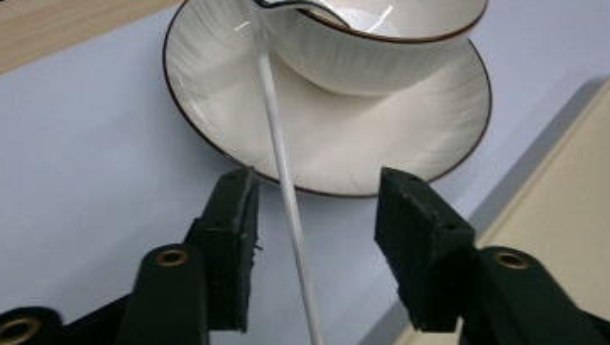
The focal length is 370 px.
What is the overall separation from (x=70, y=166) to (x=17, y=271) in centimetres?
5.4

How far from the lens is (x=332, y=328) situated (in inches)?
6.33

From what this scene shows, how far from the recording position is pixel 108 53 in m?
0.22

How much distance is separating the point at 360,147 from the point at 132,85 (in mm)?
138

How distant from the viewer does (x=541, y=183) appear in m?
0.22

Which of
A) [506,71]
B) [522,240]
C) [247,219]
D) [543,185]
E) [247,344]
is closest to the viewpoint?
[247,219]

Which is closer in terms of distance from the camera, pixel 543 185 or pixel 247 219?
pixel 247 219

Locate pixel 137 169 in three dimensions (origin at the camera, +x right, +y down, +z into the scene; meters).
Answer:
(-0.086, -0.001, 0.183)

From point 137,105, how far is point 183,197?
6.5cm

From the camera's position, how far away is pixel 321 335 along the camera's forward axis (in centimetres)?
15.9

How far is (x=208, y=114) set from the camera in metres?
0.19

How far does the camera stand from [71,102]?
197mm

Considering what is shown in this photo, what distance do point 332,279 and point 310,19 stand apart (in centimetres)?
11.6

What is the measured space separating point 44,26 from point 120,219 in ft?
0.59

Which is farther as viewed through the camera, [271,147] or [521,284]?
[271,147]

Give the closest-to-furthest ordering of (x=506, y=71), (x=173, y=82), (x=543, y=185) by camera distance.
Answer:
(x=173, y=82) < (x=543, y=185) < (x=506, y=71)

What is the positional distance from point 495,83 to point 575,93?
0.06 m

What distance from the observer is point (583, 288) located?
18.9cm

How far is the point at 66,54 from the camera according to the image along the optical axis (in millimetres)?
212

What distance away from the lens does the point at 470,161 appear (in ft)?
0.74

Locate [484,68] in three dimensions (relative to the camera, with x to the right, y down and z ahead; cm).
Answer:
(10.4, -6.1, 22.0)

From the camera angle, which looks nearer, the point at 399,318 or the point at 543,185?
the point at 399,318

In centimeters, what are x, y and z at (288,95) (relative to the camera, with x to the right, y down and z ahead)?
(-1.0, -4.5, 21.6)
